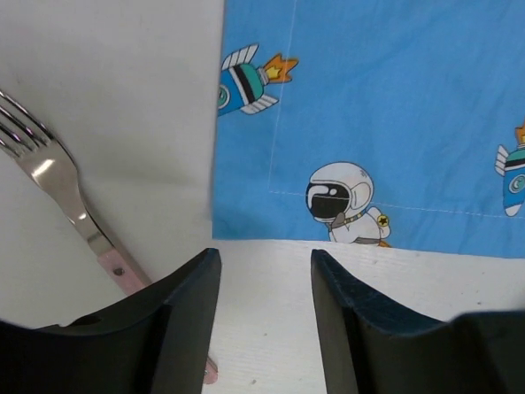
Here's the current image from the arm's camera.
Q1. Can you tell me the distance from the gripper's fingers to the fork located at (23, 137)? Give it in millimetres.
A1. 121 millimeters

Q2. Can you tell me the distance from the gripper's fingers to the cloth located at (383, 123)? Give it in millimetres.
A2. 85 millimeters

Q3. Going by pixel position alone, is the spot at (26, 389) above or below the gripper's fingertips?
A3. below

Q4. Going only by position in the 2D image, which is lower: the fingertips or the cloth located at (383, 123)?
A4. the fingertips

